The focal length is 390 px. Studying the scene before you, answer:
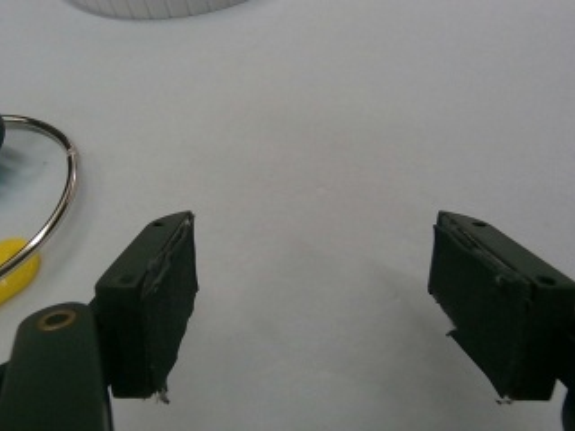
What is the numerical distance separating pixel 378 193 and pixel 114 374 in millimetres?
101

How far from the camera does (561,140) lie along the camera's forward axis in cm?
14.4

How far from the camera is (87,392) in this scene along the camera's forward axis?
0.164ft

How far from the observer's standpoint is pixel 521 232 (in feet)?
0.417

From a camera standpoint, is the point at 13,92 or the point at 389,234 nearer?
the point at 389,234

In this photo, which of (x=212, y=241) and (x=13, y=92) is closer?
(x=212, y=241)

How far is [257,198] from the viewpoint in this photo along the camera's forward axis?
0.140 metres

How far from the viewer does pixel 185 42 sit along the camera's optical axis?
187mm

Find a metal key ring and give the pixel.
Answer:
(8, 223)

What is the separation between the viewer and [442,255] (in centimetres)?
9.0

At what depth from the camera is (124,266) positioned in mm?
71

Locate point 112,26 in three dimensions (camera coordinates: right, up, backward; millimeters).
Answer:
(-90, 97, -197)

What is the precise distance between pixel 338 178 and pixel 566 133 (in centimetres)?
8.7

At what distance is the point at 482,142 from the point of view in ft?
0.478

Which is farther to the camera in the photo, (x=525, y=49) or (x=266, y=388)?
(x=525, y=49)

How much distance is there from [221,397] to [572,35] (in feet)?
0.664

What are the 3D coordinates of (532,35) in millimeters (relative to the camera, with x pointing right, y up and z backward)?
(108, 80, -173)

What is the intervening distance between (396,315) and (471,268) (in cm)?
4.1
